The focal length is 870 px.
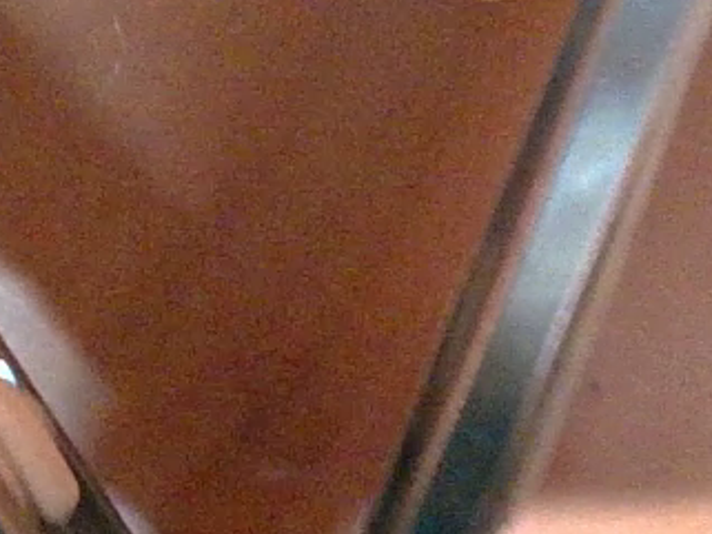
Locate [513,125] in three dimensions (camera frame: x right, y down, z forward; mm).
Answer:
(17, -16, 99)

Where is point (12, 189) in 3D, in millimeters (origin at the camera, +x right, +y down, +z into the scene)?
(-37, -8, 93)

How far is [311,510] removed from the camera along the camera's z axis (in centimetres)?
10.9

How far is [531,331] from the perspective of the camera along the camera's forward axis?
71 mm

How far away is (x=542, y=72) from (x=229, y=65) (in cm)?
3.4

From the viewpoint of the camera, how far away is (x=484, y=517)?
0.075m

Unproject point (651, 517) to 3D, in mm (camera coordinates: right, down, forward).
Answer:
(40, 34, 117)

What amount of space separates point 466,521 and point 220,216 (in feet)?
0.143

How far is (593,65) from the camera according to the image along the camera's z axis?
67 millimetres

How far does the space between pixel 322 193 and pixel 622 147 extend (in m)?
0.039

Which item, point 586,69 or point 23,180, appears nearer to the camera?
point 586,69

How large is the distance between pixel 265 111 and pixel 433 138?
1.9 cm

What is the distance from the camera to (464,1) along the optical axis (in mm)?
95

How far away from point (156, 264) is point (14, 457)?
0.028m

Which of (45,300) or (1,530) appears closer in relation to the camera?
(1,530)

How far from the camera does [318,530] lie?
0.359ft

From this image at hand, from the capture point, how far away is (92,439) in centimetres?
10.2

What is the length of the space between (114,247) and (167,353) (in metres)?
0.014

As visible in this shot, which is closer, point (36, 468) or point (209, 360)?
point (36, 468)

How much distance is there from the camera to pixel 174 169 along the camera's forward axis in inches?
3.73

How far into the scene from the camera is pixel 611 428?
0.368 feet
